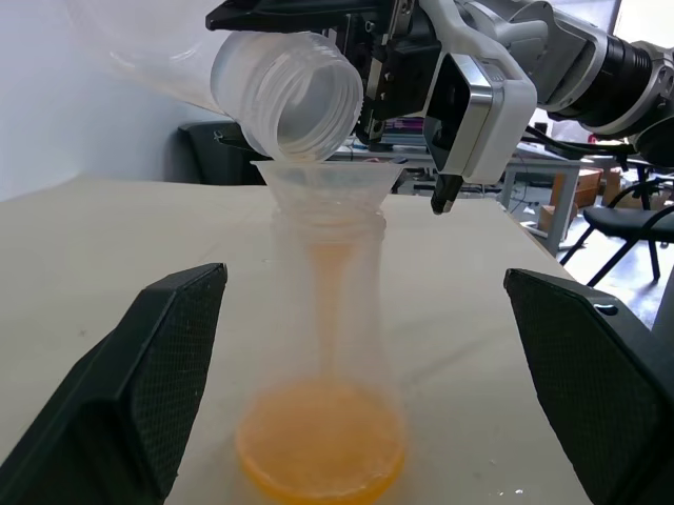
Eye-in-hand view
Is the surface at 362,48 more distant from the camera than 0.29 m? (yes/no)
no

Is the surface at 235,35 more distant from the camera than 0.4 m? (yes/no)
no

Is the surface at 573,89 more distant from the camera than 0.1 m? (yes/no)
yes

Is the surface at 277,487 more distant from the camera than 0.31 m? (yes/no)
no

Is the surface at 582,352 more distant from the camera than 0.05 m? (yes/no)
yes

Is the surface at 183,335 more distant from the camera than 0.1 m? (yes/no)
no

